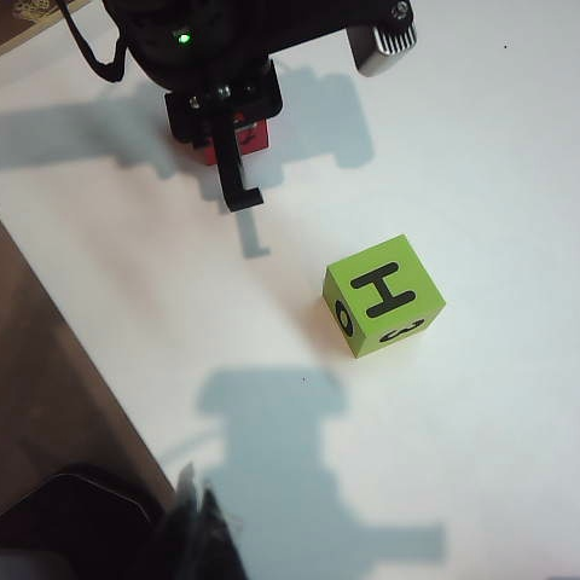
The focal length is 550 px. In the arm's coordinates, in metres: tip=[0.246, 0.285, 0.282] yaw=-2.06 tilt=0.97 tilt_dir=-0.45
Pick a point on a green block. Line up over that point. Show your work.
Green block: pixel (383, 299)
Where the gripper would land: (260, 524)
Gap right in the picture ≈ 0.073 m
Gap up in the picture ≈ 0.120 m
Picture right, in the arm's axes = (cos(yaw), sin(yaw)) = (cos(-2.06), sin(-2.06)) = (-0.470, -0.883)
Picture up, in the arm's axes = (-sin(yaw), cos(yaw)) = (0.883, -0.470)
Move = gap right × picture right + gap up × picture up = 0.073 × (-0.470, -0.883) + 0.120 × (0.883, -0.470) = (0.072, -0.121) m
Target = tip + move = (0.246, 0.285) + (0.072, -0.121) = (0.318, 0.164) m
Distance to move = √(0.072² + (-0.121)²) = 0.141 m
Already lined up (within 0.02 m)? 0.141 ≥ 0.02, so no
